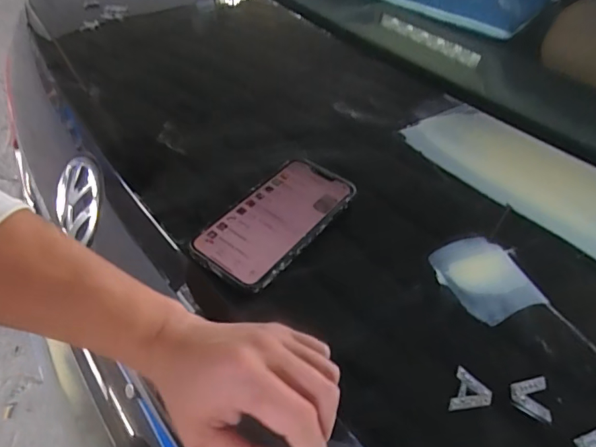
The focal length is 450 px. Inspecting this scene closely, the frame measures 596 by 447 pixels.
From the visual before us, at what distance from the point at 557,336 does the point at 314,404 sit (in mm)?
201

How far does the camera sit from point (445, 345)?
32.0cm

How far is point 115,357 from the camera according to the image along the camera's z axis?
0.928 feet

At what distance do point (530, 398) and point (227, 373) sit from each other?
20.0 centimetres

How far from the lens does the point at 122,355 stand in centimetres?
28.3

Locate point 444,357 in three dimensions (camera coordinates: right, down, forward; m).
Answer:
(0.099, 0.091, 0.314)

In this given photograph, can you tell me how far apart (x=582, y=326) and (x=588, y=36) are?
1.978 ft

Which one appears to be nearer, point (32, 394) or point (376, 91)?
point (376, 91)

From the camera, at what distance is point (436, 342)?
0.32m

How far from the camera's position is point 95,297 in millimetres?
280

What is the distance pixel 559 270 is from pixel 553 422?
133 mm

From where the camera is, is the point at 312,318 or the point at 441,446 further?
the point at 312,318

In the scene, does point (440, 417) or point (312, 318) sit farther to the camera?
point (312, 318)

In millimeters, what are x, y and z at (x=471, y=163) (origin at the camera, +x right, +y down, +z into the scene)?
(176, -61, 472)

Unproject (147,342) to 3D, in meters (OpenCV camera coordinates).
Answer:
(-0.095, 0.075, 0.280)

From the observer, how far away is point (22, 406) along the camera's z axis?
3.965 feet

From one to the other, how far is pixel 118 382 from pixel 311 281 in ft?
1.19

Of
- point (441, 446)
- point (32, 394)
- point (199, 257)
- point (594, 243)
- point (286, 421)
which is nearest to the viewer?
point (286, 421)

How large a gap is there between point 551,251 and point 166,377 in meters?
0.33

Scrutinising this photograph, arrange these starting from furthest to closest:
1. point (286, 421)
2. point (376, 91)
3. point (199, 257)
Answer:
point (376, 91)
point (199, 257)
point (286, 421)

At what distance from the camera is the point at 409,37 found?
677 millimetres

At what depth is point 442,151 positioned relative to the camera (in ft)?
1.58

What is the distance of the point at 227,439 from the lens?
0.25m
